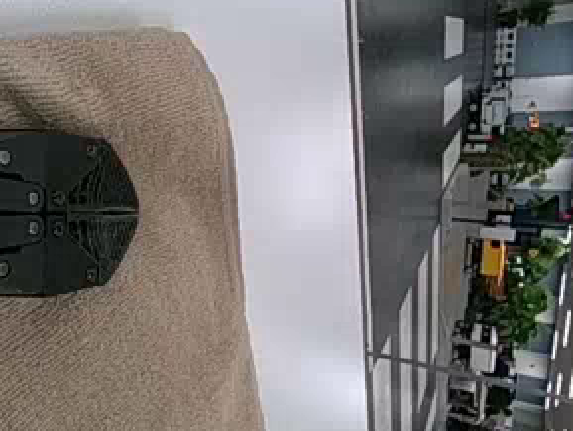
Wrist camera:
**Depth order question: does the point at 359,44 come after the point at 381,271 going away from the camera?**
No.

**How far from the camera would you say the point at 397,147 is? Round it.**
Roughly 4.1 metres.

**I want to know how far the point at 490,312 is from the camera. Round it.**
Roughly 9.7 metres.

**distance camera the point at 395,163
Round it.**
Somewhere near 4.0 metres.

